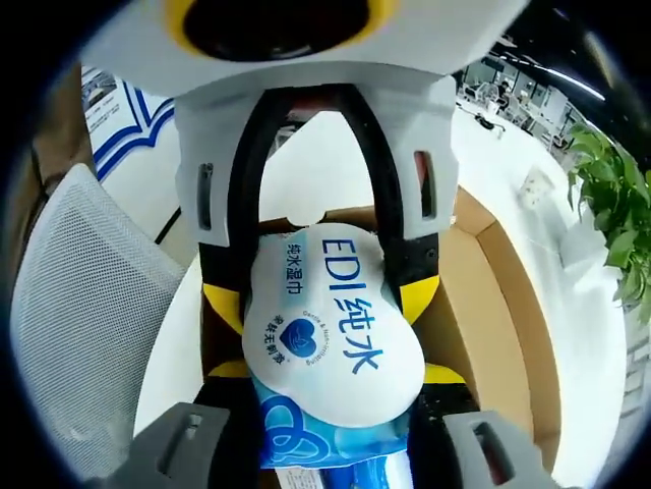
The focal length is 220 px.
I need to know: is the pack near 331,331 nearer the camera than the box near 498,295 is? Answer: Yes.
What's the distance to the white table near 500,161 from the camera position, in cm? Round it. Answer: It's 42 cm away.
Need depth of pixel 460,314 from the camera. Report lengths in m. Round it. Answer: Around 0.12 m.
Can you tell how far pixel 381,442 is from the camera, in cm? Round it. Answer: I'd say 6 cm.
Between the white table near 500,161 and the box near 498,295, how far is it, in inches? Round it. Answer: Approximately 19 in.
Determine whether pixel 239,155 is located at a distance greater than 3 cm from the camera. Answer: Yes.
